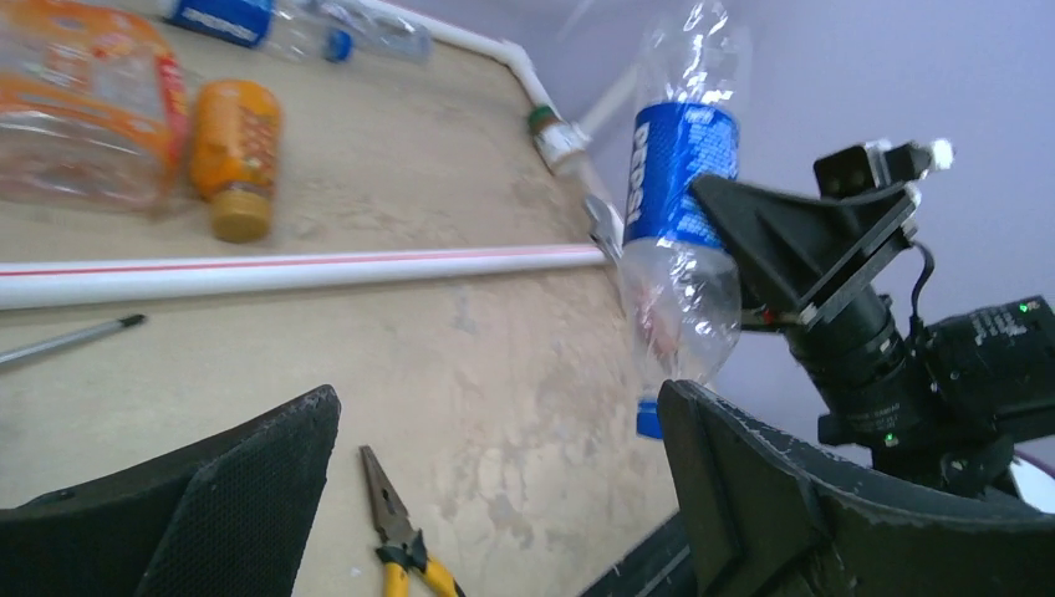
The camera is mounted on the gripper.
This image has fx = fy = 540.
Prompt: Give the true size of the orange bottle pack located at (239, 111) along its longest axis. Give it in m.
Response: around 0.121 meters

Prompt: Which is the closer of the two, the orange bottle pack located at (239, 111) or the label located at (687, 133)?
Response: the label

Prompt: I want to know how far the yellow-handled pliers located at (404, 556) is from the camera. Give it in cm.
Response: around 34.4 centimeters

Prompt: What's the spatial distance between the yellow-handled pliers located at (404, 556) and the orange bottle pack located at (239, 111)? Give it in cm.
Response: around 33.1 centimeters

